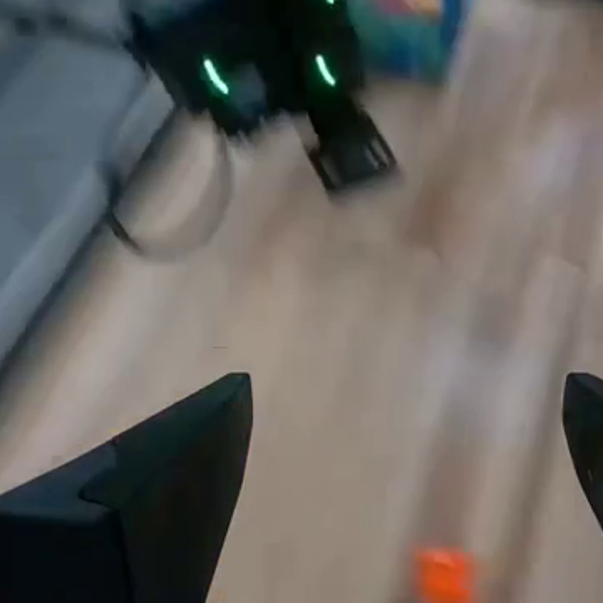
The Euclidean distance from the gripper fingertips to the small orange block located at (x=444, y=563) is 289 millimetres.
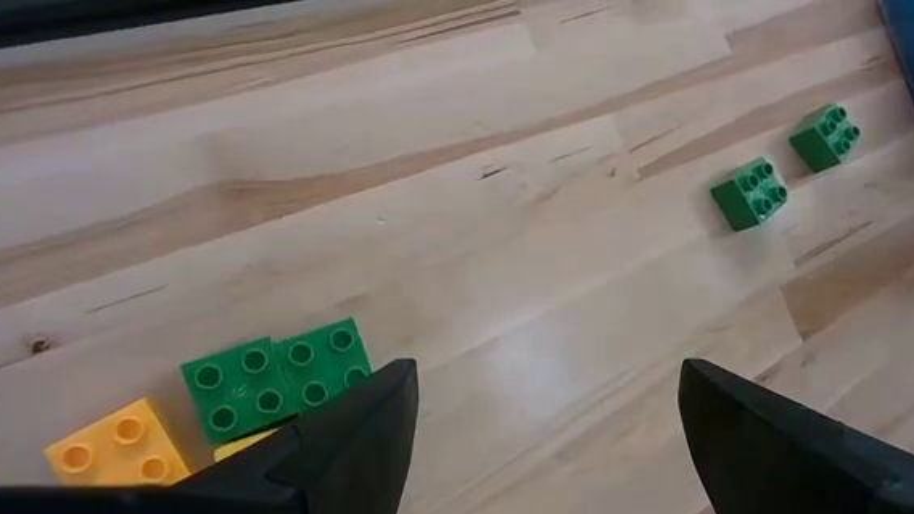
The Euclidean distance from the gripper fingertips to the orange block located at (x=119, y=453) is 163 millimetres.
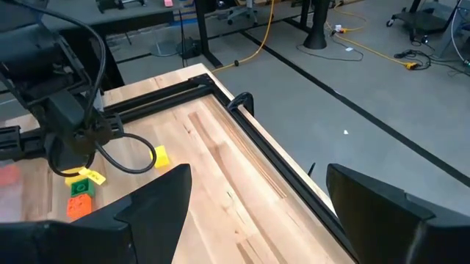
The Euclidean distance from the gripper fingertips to the yellow block located at (x=162, y=162) is 425 millimetres.
